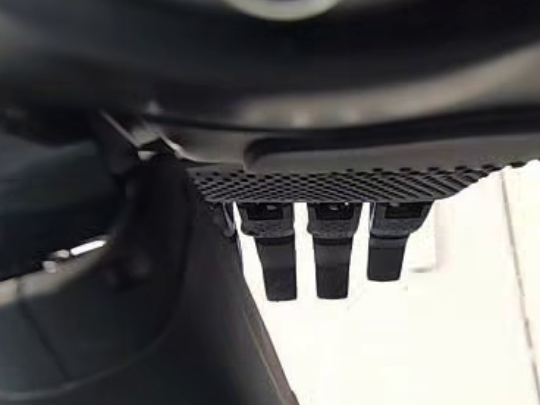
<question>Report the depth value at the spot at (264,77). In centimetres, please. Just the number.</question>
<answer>5.6</answer>
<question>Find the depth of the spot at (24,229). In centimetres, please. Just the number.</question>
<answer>6.1</answer>
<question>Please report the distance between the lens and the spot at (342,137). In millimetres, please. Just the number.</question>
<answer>67</answer>
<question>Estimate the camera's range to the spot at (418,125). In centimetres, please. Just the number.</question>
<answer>6.5</answer>
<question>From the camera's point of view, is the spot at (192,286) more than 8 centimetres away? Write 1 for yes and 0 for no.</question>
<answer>0</answer>
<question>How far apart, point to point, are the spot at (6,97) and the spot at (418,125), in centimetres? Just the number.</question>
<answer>5.3</answer>
